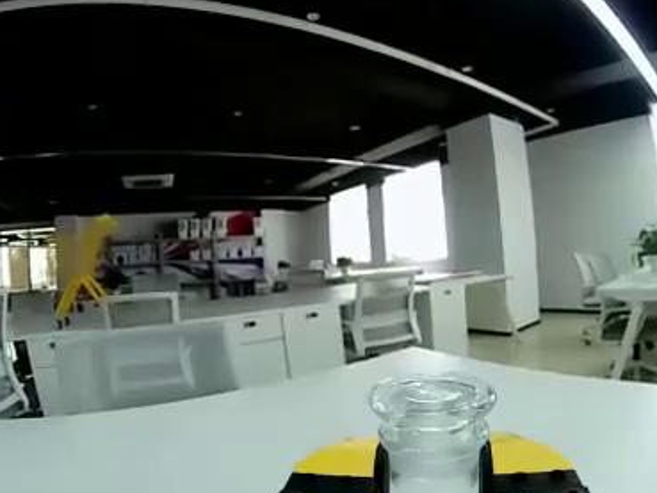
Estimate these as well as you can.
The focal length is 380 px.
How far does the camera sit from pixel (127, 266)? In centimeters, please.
542.8

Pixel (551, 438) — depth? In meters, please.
0.404

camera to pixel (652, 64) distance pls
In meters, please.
2.101

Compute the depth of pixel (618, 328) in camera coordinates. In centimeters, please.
182.7

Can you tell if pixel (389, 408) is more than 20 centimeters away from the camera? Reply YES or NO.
NO

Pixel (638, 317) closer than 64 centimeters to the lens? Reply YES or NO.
NO

